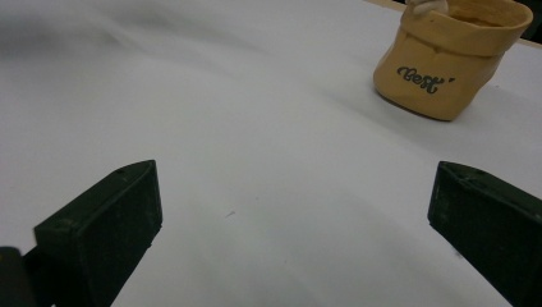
Question: How distant is pixel (235, 54) from the tan soft pouch at (448, 60)?
1. 7.8 inches 2. 14.6 inches 3. 27.3 inches 4. 4.2 inches
Answer: 1

Question: Compare the depth of pixel (168, 60) and the tan soft pouch at (448, 60); which is closer to the camera?
1. the tan soft pouch at (448, 60) 2. pixel (168, 60)
Answer: 1

Question: What is the distance between the camera and pixel (240, 72)?
1. 7.0 inches 2. 10.8 inches 3. 4.6 inches
Answer: 2

Question: If I'm looking through this camera, how far away is pixel (496, 206)?
1. 0.9 inches 2. 0.5 inches 3. 2.7 inches 4. 1.5 inches
Answer: 3

Question: Camera-to-pixel (417, 154) range?
1. 7.8 inches 2. 2.9 inches 3. 5.6 inches 4. 4.0 inches
Answer: 1

Question: Which one's nearer, pixel (458, 193) or pixel (192, 123)?
1. pixel (192, 123) 2. pixel (458, 193)
Answer: 2

Question: In three-dimensional space, how far apart are pixel (496, 206) and pixel (192, 123)?
1. 7.6 inches 2. 1.5 inches 3. 4.5 inches 4. 2.6 inches
Answer: 1

